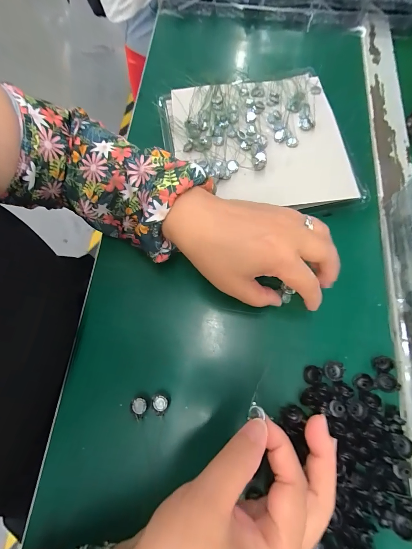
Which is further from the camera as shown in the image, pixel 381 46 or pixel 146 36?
pixel 146 36

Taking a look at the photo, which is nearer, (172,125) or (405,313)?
(405,313)

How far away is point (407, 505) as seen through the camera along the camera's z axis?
7.98 inches

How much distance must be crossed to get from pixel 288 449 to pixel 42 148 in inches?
11.25

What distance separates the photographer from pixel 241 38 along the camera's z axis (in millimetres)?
435

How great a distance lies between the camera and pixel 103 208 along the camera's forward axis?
0.256m

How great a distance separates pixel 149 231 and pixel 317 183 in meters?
0.185

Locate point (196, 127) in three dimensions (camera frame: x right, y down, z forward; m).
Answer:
(-0.012, -0.174, 0.321)

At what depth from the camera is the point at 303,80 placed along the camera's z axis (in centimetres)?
33.9

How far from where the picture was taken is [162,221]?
0.690 ft

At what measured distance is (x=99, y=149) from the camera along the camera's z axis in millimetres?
246

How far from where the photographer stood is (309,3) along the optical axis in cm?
38.0

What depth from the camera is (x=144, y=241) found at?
0.225 metres

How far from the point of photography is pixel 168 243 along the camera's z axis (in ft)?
0.784

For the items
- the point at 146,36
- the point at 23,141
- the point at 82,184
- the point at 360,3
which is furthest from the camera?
the point at 146,36

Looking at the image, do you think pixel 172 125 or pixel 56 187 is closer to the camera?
pixel 56 187

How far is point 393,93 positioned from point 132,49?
34.36 inches

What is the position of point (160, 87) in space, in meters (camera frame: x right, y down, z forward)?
(-0.059, -0.244, 0.353)

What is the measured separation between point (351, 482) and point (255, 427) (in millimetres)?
114

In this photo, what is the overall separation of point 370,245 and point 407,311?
0.072m

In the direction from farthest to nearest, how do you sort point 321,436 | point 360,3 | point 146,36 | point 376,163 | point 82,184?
point 146,36, point 360,3, point 376,163, point 82,184, point 321,436

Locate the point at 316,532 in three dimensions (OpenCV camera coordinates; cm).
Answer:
(6.2, 14.4, 15.1)

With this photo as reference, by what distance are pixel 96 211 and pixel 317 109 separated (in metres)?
0.281
